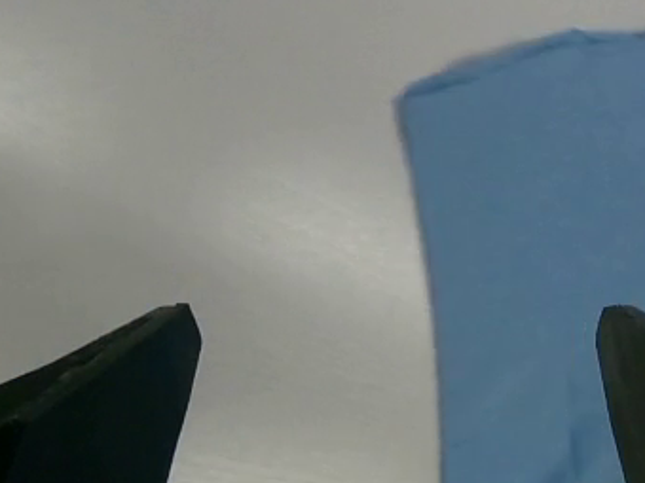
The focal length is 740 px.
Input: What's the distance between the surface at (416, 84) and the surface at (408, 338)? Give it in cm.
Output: It comes to 13.7 centimeters.
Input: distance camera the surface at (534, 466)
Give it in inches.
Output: Maybe 17.6 inches.
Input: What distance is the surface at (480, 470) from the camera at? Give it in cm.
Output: I'd estimate 43.3 centimeters.
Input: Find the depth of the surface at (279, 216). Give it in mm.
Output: I'd say 371 millimeters.
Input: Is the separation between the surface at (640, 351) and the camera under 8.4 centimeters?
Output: No.
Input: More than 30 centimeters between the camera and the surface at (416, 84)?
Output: Yes.
